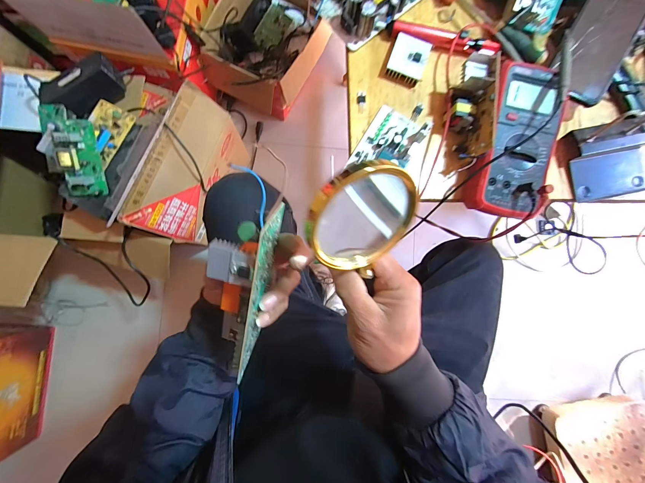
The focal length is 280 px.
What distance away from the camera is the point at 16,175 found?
2.440ft

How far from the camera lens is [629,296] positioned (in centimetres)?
109.4

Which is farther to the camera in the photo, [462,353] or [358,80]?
[462,353]

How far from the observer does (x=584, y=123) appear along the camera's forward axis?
1.289ft

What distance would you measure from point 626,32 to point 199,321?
0.640m

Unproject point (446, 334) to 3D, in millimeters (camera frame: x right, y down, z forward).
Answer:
(210, 159, 472)

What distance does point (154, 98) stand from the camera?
0.615 meters

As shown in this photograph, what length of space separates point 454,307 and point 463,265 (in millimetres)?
87

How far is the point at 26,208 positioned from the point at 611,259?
1.882m

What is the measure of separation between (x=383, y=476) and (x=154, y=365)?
0.852 ft

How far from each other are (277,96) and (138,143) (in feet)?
1.422

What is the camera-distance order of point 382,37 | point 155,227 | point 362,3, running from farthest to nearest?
1. point 155,227
2. point 382,37
3. point 362,3

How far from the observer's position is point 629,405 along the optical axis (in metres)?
0.832

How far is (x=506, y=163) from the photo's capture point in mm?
341

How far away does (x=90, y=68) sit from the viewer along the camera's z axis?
54.9cm

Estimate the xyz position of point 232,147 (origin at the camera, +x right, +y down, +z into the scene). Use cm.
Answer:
(-23.1, -24.0, 70.9)

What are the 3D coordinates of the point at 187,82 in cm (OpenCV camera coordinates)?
(-26.6, -31.2, 54.4)

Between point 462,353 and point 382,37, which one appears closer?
point 382,37

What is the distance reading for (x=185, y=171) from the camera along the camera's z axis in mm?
589

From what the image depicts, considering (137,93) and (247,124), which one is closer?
(137,93)

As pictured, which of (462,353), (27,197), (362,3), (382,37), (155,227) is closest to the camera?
(362,3)

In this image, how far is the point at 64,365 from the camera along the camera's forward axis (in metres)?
0.844

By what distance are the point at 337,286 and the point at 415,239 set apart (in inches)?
29.20
